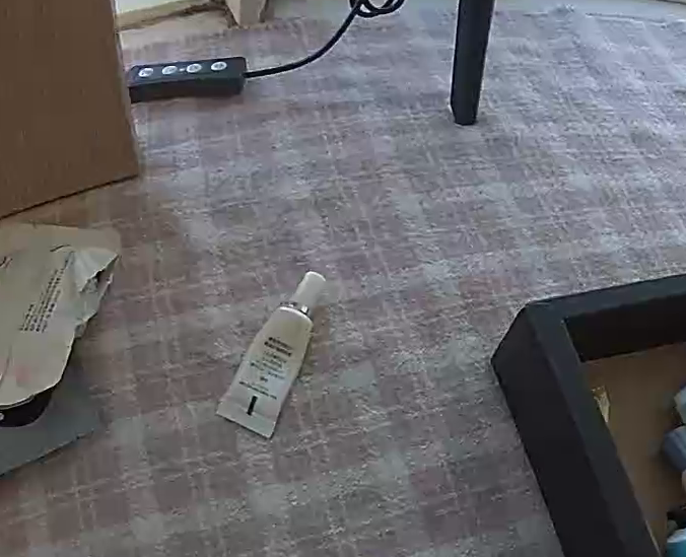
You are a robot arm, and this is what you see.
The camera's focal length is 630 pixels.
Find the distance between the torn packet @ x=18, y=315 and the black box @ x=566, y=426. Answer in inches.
I'd say 8.9 inches.

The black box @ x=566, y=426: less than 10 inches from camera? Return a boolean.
True

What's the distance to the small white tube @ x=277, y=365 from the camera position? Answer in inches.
10.2 inches.

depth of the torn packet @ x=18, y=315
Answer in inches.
Maybe 9.5 inches.

